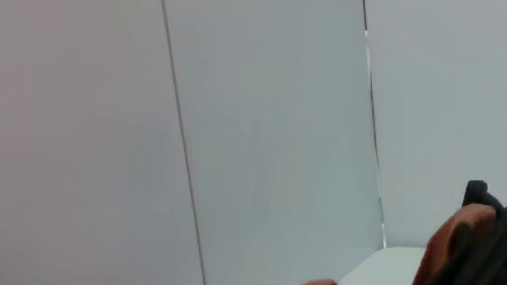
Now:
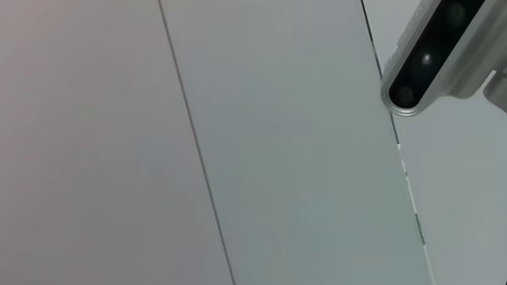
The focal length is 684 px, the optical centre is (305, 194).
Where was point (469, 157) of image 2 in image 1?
[435, 41]
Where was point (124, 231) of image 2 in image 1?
[70, 49]
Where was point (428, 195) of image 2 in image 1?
[387, 75]
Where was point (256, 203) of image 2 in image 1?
[214, 49]
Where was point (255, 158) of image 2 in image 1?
[218, 0]
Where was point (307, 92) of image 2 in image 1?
out of view
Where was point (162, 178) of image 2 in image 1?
[116, 0]
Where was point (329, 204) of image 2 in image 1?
[288, 66]
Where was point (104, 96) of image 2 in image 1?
out of view
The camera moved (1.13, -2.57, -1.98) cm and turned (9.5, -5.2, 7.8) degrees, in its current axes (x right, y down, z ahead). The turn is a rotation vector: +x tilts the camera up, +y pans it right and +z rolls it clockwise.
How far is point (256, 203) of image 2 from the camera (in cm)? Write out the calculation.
Match in image 1: (214, 49)
Lens distortion: small
Corrected for the turn = (214, 49) rotated by (-9.5, 5.2, -7.8) degrees = (267, 174)
Disparity in y = 174 - 203 = -29 px
Pixels from centre = 174 - 194 = -20 px
Depth = (focal length * move down - pixels from centre * move ahead) / disparity = (684 * (-2.57) - (-20) * (-1.98)) / (-29) = (-1757.88 - 39.6) / (-29) = -1797.48 / (-29) = 62.0 cm
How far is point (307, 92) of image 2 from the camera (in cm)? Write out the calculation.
Match in image 1: out of view, so can't triangulate
Depth by eye ≈ 74.8 cm
